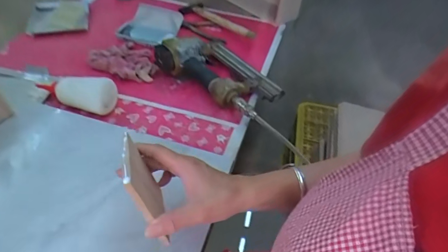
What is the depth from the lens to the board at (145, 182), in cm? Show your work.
Edges: (123, 140), (164, 211)
Real size parallel to the image plane ≈ 9.3 cm
Apparent size = √((164 − 123)² + (211 − 140)²) = 82 px
Focal length ≈ 330 px
Distance from the camera = focal length × real size / apparent size = 330 × 9.3 / 82 = 37.4 cm
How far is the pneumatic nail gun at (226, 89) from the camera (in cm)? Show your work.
Edges: (166, 38), (271, 101)
Real size parallel to the image plane ≈ 24.4 cm
Apparent size = √((271 − 166)² + (101 − 38)²) = 122 px
Distance from the camera = focal length × real size / apparent size = 330 × 24.4 / 122 = 66.0 cm
